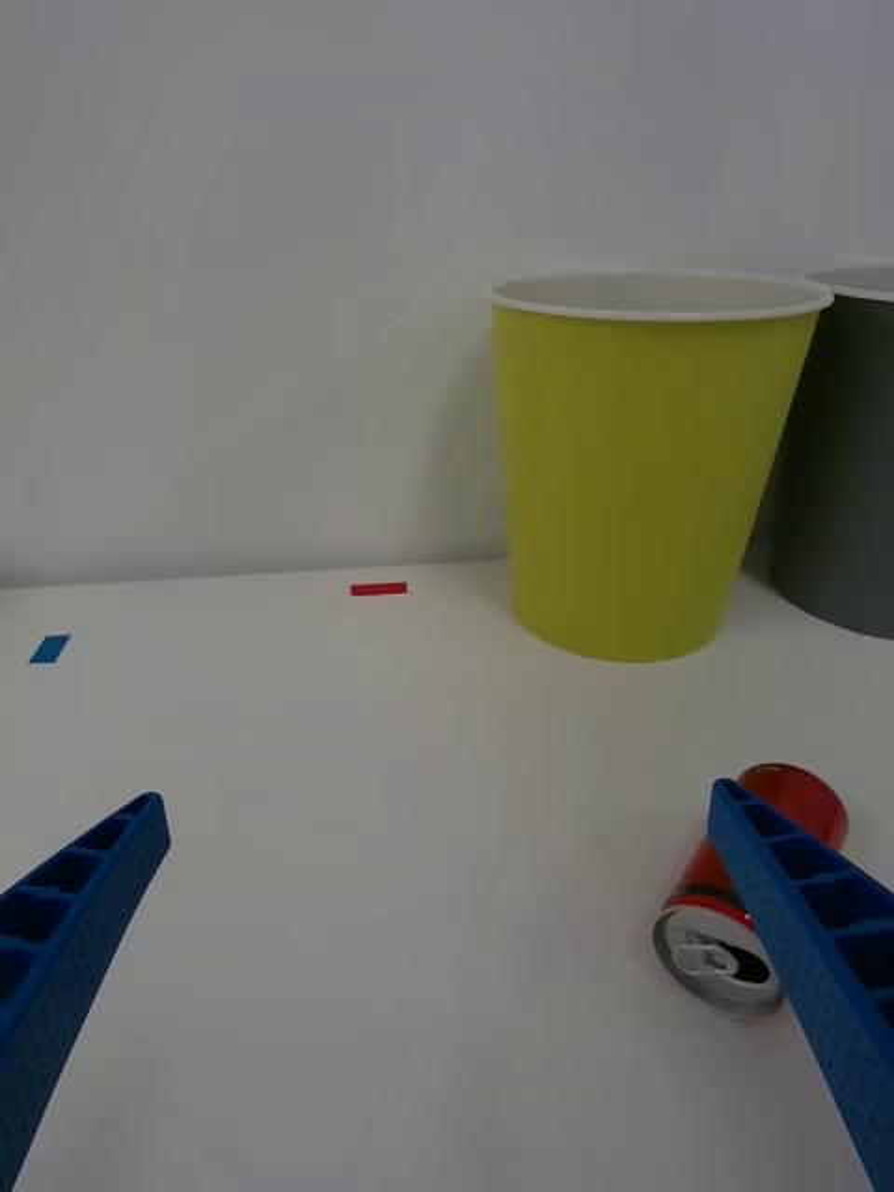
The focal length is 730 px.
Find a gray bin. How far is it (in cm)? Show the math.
Pixel: (833, 541)
Opposite edges: (832, 270), (832, 621)
Size in pixels = 621 - 270 = 351 px
Actual size ≈ 26.0 cm
Distance = focal length × actual size / size in pixels = 730 × 26.0 / 351 = 54.1 cm
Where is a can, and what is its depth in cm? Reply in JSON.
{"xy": [703, 934], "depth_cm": 28.4}
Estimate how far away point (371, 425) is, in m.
0.579
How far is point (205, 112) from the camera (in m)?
0.471
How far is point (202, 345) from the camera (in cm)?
54.0
